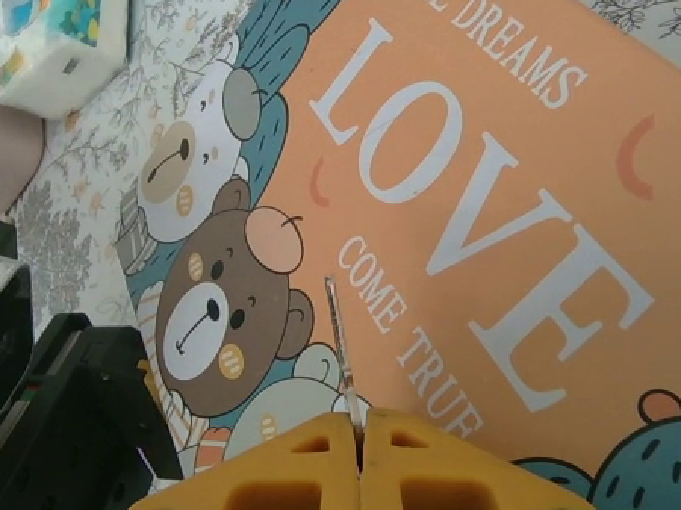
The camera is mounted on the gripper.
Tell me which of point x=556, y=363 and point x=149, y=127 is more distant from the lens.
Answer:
point x=149, y=127
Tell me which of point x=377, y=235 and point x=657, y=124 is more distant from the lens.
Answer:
point x=377, y=235
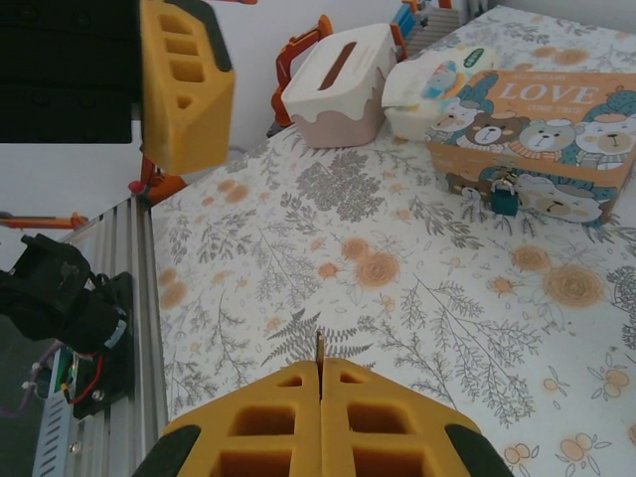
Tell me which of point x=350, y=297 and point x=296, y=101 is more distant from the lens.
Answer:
point x=296, y=101
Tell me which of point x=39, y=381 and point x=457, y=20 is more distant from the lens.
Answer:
point x=457, y=20
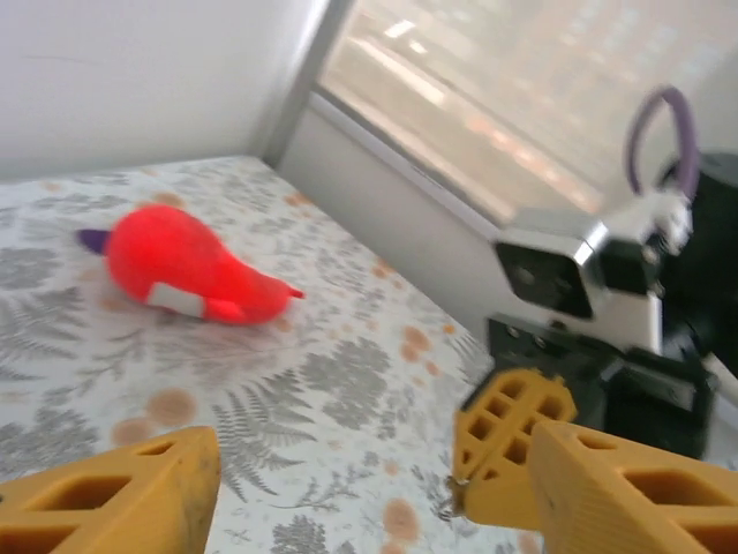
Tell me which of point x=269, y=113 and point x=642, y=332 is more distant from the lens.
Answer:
point x=269, y=113
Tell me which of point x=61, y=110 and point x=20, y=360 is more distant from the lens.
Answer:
point x=61, y=110
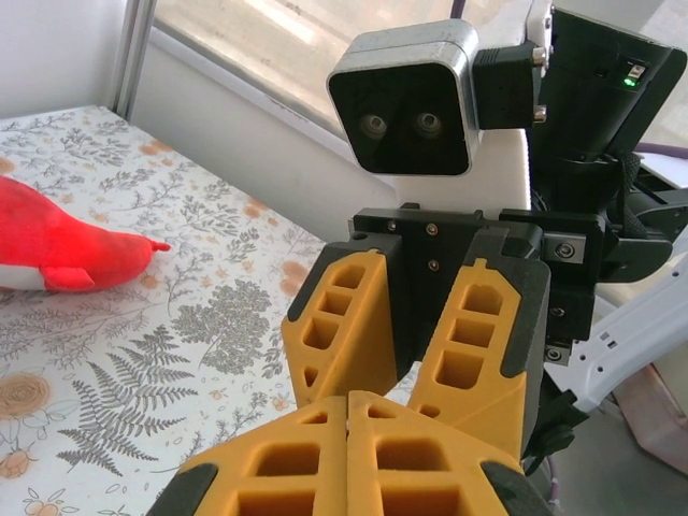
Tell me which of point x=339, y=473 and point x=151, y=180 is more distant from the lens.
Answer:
point x=151, y=180
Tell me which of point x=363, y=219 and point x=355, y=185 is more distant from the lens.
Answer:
point x=355, y=185
